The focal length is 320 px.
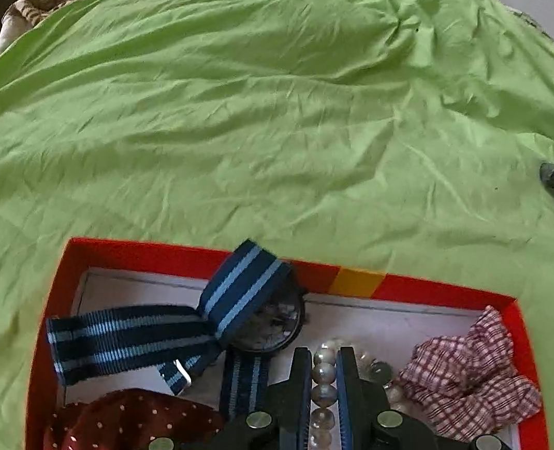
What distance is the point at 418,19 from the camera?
301 mm

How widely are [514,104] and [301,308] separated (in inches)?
15.80

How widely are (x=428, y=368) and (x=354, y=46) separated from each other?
31.9cm

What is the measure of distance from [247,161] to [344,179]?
68 mm

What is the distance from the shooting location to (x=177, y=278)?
0.14 m

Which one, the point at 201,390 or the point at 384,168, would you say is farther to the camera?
the point at 384,168

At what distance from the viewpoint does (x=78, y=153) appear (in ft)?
0.56

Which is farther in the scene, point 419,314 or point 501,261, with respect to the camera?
point 501,261

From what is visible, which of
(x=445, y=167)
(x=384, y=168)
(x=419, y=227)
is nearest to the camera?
(x=419, y=227)

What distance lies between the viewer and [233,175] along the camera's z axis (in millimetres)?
196

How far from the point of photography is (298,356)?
10.4cm

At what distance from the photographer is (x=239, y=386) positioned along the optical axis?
0.12 metres

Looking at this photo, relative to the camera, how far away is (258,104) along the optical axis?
24.2 centimetres

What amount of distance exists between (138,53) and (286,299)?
0.27m

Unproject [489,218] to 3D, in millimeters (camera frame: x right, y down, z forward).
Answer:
(184, -12, 235)

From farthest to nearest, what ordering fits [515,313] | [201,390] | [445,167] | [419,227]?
[445,167] > [419,227] > [515,313] > [201,390]

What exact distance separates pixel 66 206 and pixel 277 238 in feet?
0.42

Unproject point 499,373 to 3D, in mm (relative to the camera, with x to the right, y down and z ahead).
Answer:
(116, 75, 123)

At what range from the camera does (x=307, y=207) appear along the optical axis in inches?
7.75

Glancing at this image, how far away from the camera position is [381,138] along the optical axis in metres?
0.26

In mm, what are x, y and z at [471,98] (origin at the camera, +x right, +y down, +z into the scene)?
(237, -174, 329)

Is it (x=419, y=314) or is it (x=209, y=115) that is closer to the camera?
(x=419, y=314)

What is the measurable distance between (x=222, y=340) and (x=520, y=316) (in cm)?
18.3
